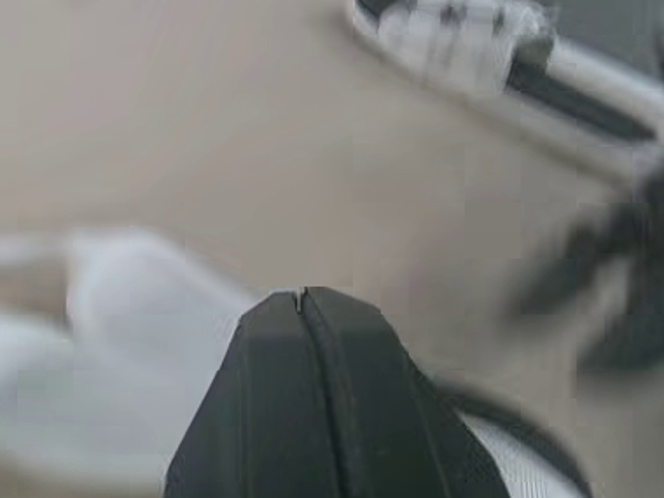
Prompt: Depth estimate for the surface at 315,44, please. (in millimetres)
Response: Estimated at 520 mm.

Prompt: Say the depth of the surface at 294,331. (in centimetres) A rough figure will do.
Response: I'd estimate 8 cm.

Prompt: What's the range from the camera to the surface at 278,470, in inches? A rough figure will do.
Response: Somewhere near 2 in.

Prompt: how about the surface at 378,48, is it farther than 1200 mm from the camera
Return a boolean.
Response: False

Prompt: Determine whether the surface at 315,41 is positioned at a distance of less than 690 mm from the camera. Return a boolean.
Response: True

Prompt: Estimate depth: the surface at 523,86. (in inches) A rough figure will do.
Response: The surface at 523,86 sits about 21 in away.

